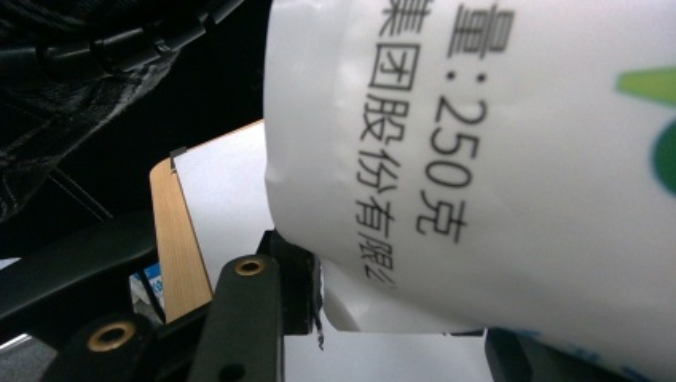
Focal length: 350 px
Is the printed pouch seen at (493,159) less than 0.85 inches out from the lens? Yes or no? No.
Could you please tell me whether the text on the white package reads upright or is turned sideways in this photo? Turned sideways
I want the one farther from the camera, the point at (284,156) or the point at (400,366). The point at (400,366).
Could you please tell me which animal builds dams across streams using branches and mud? The beaver
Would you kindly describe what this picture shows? A black mechanical gripper is next to a white package printed with Chinese text, with a wood-edged white surface and dark items in the background.
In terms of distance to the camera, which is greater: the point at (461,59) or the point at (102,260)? The point at (102,260).
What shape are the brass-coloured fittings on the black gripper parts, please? Round, like rings
